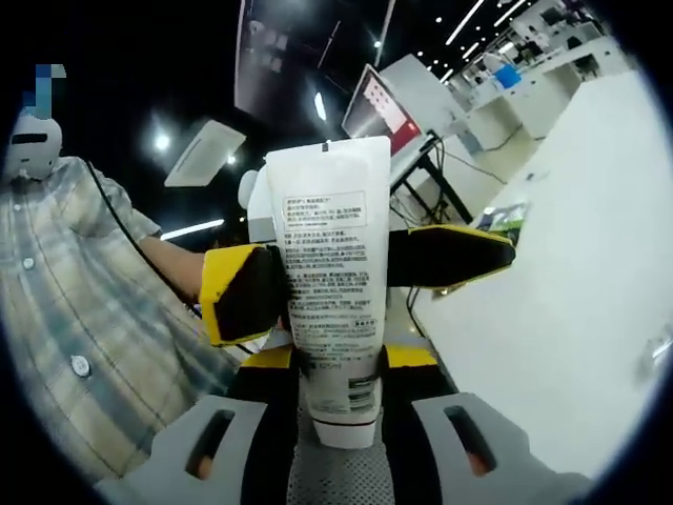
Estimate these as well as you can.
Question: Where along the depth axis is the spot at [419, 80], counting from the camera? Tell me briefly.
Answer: Estimated at 332 cm.

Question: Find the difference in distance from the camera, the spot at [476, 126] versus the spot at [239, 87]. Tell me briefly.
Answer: The spot at [476, 126] is 192 cm farther back.

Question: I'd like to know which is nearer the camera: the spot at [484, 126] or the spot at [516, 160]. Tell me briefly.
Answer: Closer: the spot at [516, 160]

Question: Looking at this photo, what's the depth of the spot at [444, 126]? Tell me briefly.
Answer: Depth: 352 cm.

